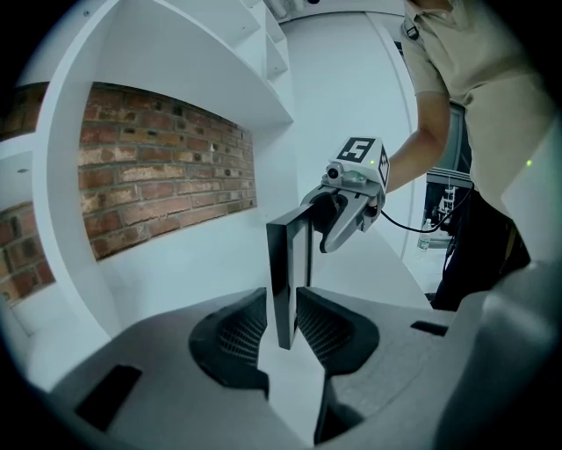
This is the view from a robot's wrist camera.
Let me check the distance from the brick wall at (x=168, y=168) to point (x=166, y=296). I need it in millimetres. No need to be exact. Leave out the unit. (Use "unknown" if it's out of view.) 398
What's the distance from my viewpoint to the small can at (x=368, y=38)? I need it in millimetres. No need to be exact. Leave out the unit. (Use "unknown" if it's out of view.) unknown
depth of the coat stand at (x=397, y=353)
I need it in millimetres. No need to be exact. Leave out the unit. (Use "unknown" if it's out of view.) unknown
